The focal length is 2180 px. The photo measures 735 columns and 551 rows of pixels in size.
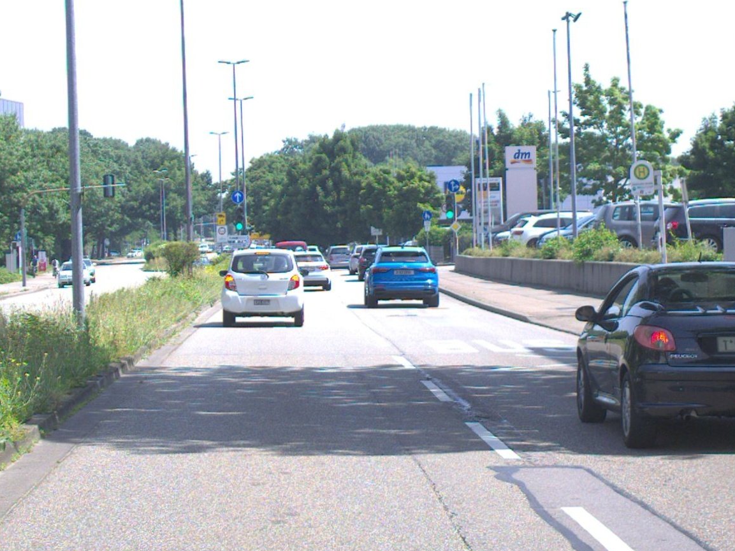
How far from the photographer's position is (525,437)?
1738 cm

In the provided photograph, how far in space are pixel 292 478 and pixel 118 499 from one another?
1.56 metres

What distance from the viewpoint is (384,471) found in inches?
582

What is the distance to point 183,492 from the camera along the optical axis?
13317 millimetres

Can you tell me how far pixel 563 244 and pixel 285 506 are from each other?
56146 millimetres

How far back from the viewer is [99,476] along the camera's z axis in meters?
14.3

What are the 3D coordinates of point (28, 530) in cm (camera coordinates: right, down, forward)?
(-181, 136, 1165)

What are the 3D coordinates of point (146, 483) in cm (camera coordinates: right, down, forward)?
(-141, 132, 1387)

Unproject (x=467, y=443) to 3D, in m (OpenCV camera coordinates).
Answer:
(0.78, 1.29, 16.97)

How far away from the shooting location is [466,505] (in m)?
12.9

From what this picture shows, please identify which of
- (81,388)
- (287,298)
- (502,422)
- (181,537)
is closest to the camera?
(181,537)

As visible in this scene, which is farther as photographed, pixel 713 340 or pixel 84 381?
pixel 84 381

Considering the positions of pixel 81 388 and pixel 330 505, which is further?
pixel 81 388

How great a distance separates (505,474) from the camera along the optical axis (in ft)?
48.0

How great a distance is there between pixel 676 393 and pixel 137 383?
10127 mm

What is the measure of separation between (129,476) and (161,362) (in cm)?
1432

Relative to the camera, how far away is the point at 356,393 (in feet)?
73.4

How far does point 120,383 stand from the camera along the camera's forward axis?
2304 centimetres

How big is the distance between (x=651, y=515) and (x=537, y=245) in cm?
6618

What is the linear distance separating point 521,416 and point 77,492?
7015 millimetres

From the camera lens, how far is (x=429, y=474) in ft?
47.9

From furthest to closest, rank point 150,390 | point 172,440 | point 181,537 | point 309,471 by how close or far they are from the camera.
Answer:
point 150,390 → point 172,440 → point 309,471 → point 181,537
